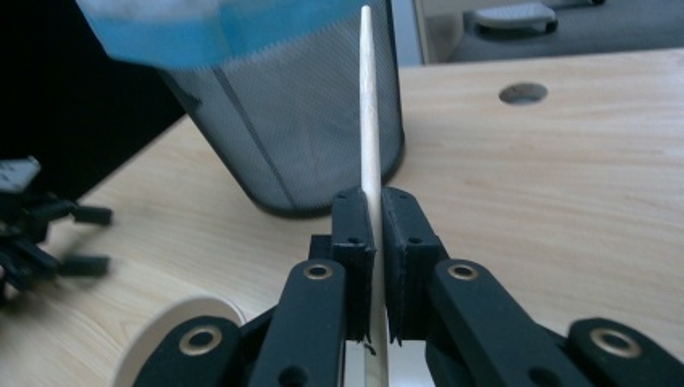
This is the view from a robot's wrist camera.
Of the spot at pixel [355, 29] and the spot at pixel [400, 186], which lies nearer to the camera?
Answer: spot at pixel [355, 29]
Of the spot at pixel [487, 299] and the spot at pixel [342, 139], which lies nearer to the camera?
Answer: spot at pixel [487, 299]
Of the spot at pixel [281, 118] and the spot at pixel [476, 76], which lies nearer to the camera?
Answer: spot at pixel [281, 118]
Using depth, how far is the spot at pixel [476, 76] from the spot at pixel [487, 299] (meters)? Just the number.
Answer: 0.451
From the camera's point of view, is the spot at pixel [589, 58] more than 0.3 metres away? Reply YES or NO.
Answer: YES.
How far would I have to move to get from the spot at pixel [400, 186] to the spot at pixel [342, 139] in a straight line (meters)? Just the number.
Answer: 0.083
How far is the spot at pixel [589, 58] from the spot at pixel [355, 29] (meters)? Just the number.
Answer: 0.324
